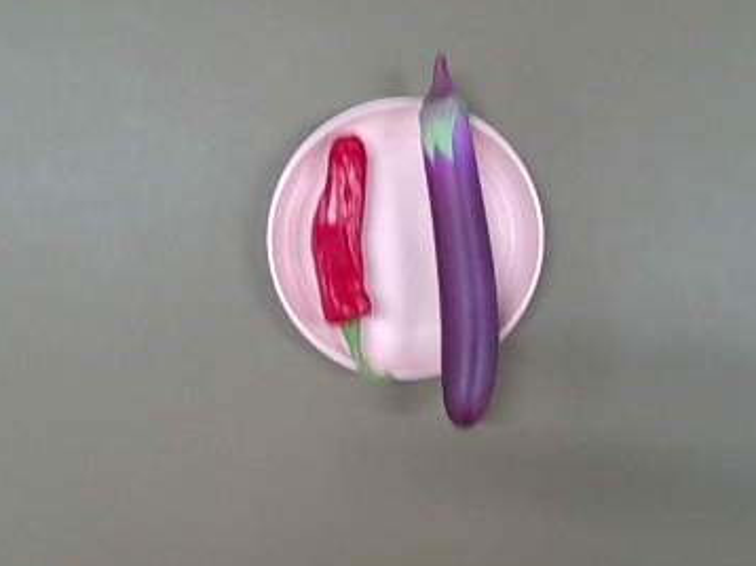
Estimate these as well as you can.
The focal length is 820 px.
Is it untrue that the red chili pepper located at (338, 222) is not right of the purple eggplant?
No.

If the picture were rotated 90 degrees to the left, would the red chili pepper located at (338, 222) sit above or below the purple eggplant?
Below.

